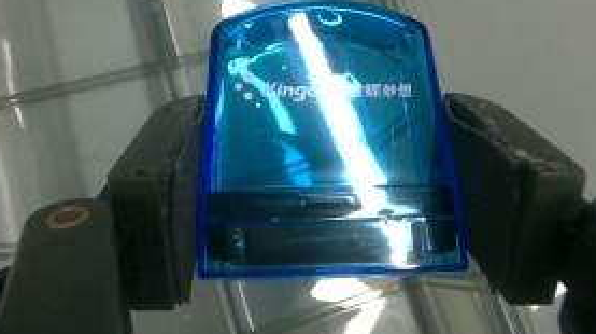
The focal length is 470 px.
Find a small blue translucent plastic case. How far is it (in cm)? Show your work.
Position in the image: (330, 190)
Endpoints: (325, 0), (332, 271)
Apparent size = sqrt((332 - 325)**2 + (271 - 0)**2) = 271 px
True size ~ 5.5 cm
Distance = focal length * true size / apparent size = 470 * 5.5 / 271 = 9.5 cm
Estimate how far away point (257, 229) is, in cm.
8.8
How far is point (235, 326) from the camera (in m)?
0.15
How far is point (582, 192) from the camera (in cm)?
7.4
